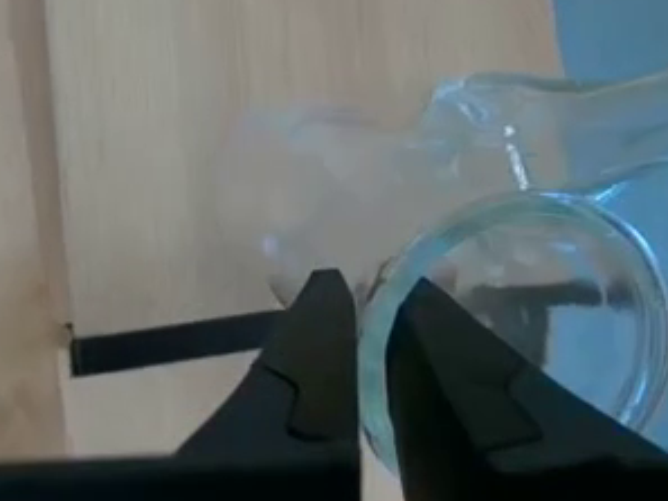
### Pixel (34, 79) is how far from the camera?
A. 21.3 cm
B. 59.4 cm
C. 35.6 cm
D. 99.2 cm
C. 35.6 cm

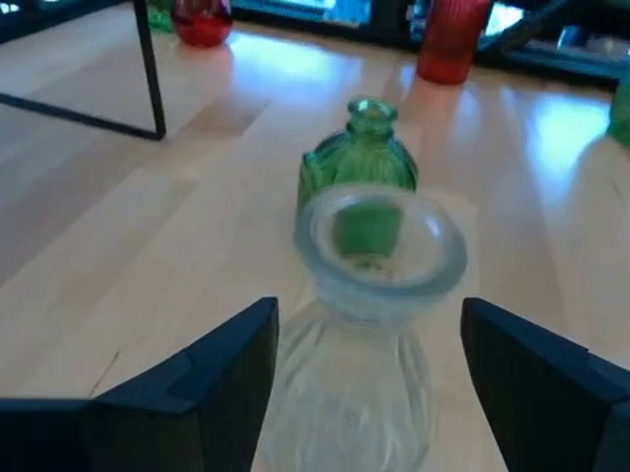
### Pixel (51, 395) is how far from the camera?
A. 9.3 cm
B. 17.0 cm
B. 17.0 cm

